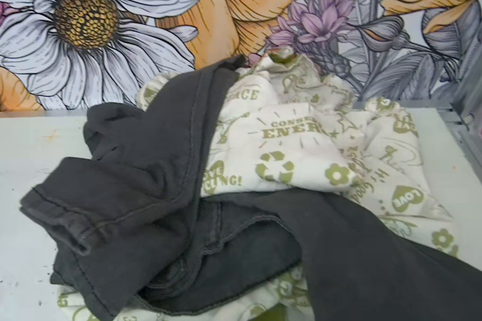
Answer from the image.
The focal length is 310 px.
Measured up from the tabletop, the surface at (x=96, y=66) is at 6cm.
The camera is 30cm above the tabletop.
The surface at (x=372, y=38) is 8cm above the tabletop.
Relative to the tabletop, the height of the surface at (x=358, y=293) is 8cm.
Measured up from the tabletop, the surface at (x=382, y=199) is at 2cm.
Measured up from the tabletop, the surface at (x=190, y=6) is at 13cm.
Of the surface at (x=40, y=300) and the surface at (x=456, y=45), the surface at (x=456, y=45) is higher.
